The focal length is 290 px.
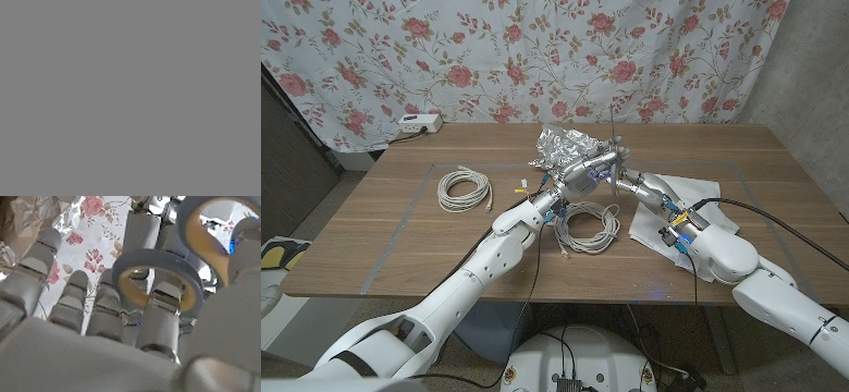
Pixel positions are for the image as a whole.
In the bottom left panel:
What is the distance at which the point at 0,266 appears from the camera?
1.141 feet

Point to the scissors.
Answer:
[204, 239]

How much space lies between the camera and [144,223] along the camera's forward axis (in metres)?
0.19

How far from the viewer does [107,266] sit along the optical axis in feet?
2.38

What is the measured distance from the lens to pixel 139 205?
18.6cm

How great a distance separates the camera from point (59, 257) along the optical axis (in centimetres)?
68.8

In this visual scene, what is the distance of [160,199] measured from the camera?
0.18 metres

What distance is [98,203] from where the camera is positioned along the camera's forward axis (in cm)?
76.2

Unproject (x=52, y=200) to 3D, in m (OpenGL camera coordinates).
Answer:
(-0.089, 0.101, -0.327)

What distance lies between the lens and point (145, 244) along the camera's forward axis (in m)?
0.19

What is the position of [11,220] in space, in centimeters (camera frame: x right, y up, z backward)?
(-13.9, 8.1, -33.6)
